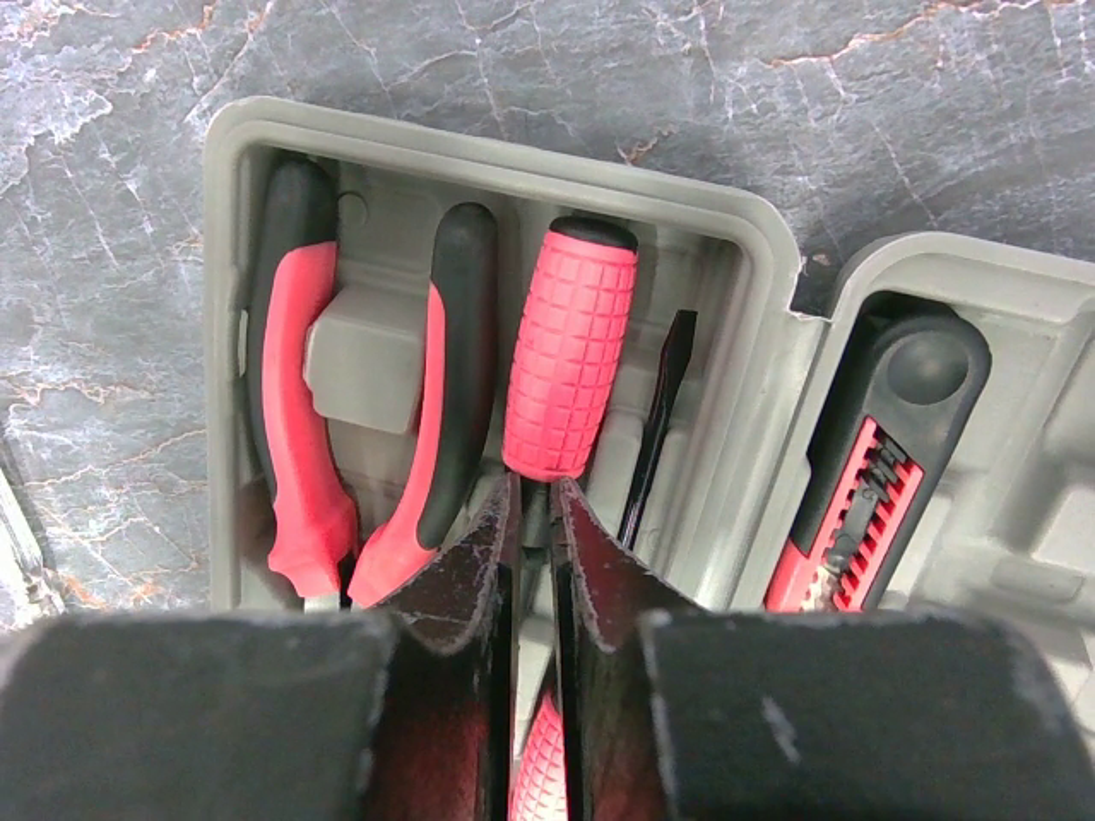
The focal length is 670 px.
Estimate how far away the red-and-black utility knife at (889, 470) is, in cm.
13.2
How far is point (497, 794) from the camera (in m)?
0.079
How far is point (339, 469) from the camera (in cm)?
17.8
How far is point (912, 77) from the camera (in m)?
0.130
